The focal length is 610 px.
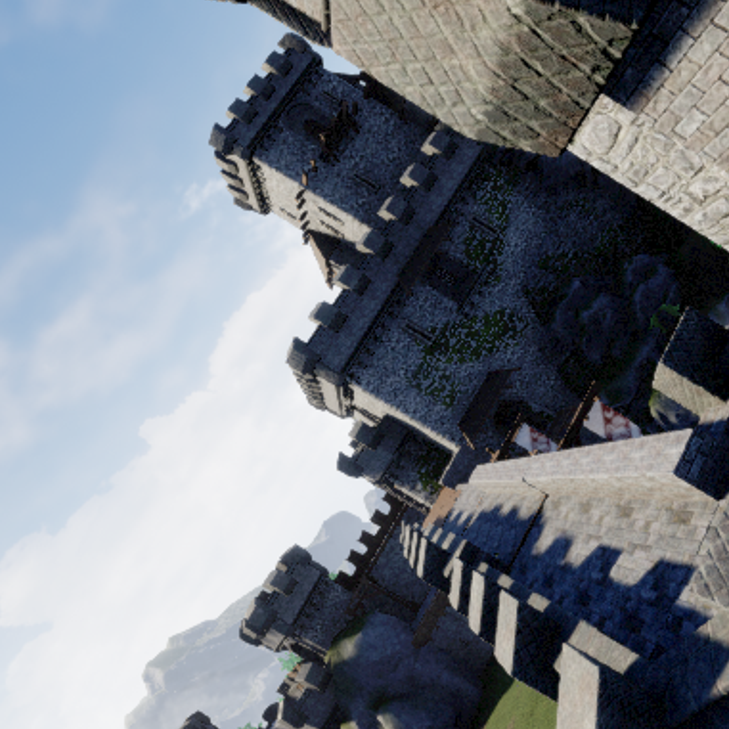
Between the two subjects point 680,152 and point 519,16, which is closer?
point 519,16

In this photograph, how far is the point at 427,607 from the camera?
46.7 meters

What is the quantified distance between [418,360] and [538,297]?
975 cm

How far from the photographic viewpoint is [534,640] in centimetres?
1095

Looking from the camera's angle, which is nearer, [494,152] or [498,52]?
[498,52]

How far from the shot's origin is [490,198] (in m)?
43.7

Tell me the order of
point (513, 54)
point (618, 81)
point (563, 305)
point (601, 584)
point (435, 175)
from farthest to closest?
point (435, 175) > point (563, 305) > point (601, 584) > point (618, 81) > point (513, 54)

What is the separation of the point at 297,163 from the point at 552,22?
49.2 meters

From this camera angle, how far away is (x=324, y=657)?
4860cm

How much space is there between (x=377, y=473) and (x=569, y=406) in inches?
589

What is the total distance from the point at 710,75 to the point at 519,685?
136 feet

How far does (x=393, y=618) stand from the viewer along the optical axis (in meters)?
47.5

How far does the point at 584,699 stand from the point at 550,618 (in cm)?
377

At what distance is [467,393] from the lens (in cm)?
4095

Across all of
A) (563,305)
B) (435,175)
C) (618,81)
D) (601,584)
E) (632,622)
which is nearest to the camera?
(618,81)

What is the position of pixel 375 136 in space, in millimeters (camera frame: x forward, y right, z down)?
(50584, 1280, -18464)

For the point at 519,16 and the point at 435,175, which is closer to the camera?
the point at 519,16

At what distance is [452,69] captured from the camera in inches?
154

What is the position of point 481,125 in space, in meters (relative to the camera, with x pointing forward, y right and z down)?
(4.24, 0.84, -1.67)

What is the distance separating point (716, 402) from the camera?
36.0ft

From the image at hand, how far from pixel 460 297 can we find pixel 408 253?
4699 mm

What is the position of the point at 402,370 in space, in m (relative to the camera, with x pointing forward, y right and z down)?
(41.21, 2.82, 0.42)

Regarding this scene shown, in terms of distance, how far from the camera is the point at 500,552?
21.6 m
